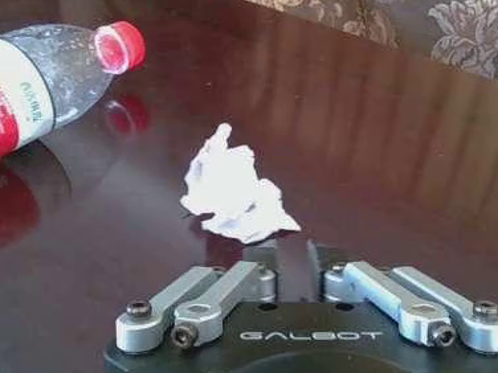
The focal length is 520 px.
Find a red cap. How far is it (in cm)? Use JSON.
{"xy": [119, 42], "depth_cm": 34.6}
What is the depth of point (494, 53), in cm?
124.2
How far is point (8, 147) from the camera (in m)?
0.277
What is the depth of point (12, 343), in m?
0.205
